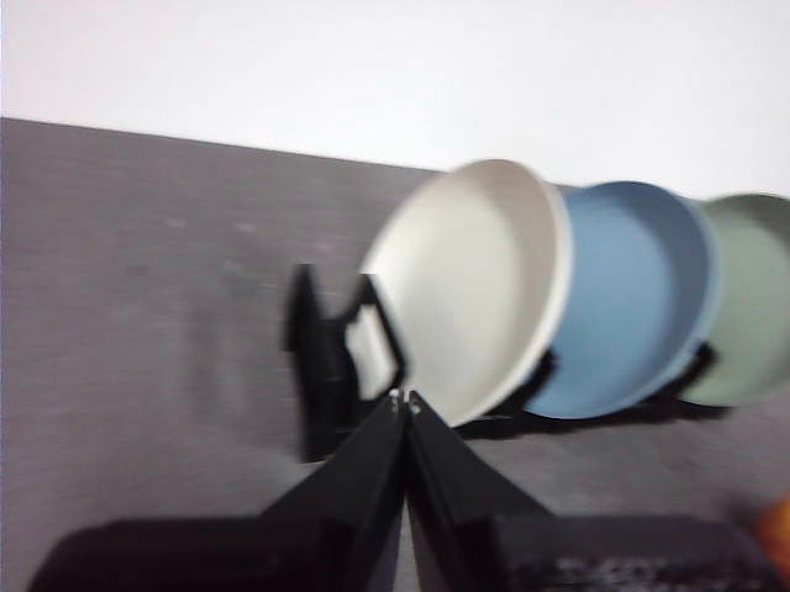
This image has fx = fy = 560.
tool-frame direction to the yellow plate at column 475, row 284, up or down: Down
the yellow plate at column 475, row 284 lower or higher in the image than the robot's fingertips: Higher
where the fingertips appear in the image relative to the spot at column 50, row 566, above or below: Above
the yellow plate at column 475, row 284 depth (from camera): 412 mm
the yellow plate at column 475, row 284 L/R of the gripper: Right
